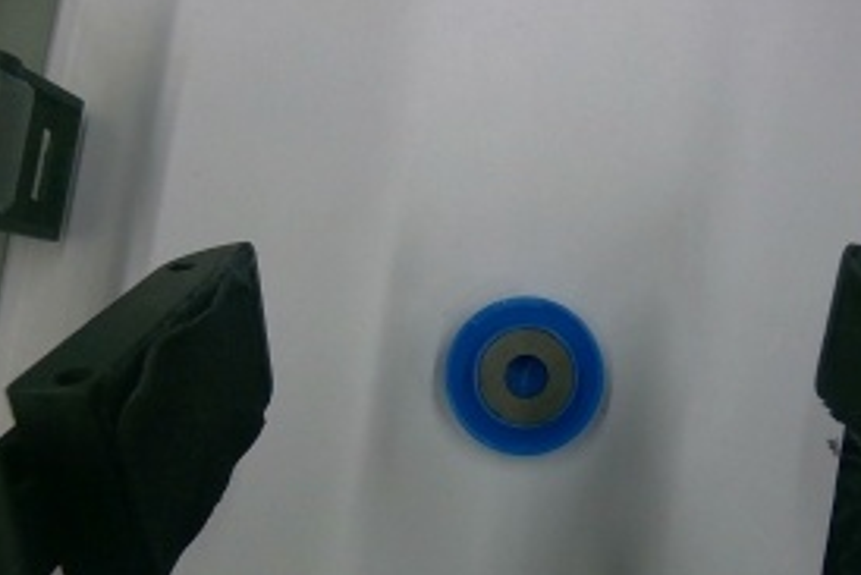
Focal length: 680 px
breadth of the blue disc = 29 mm
